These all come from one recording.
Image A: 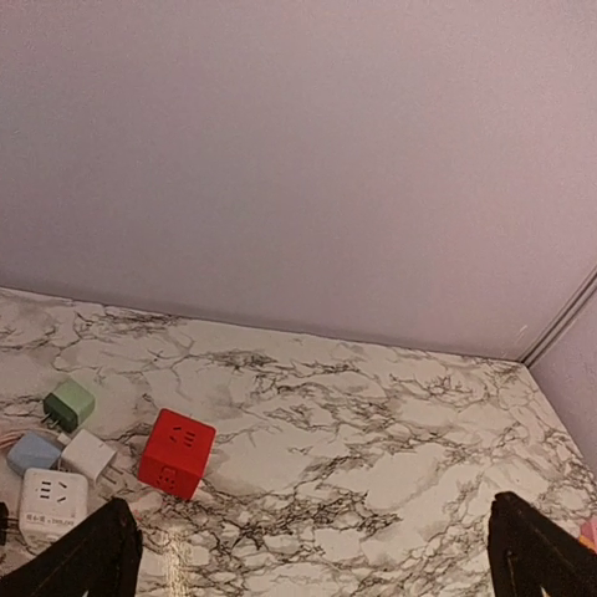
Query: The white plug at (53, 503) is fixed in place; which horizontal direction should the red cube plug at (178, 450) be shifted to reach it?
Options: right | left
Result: left
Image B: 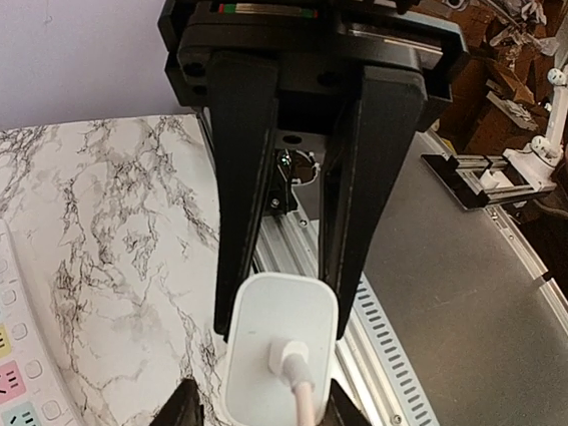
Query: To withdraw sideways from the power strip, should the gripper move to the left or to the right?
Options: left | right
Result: right
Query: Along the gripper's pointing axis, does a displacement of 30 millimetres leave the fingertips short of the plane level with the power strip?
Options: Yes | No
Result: Yes
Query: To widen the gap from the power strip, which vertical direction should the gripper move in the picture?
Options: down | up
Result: up
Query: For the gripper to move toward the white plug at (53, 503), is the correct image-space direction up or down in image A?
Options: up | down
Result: down
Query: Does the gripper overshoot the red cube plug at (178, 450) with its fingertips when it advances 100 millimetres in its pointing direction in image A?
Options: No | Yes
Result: No
